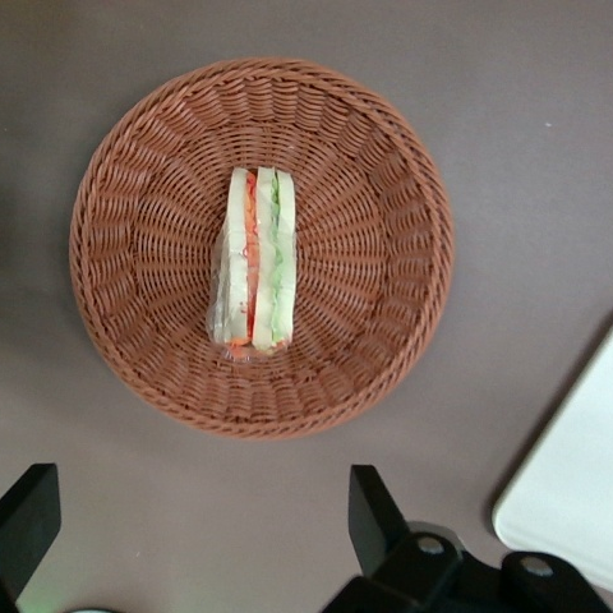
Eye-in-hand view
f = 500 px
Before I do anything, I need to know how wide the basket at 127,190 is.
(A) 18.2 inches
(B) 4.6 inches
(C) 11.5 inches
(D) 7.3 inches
(C)
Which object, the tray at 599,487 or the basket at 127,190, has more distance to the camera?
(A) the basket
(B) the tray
(B)
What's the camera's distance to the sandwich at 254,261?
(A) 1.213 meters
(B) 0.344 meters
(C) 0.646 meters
(B)
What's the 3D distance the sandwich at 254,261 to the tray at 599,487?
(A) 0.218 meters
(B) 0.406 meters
(B)
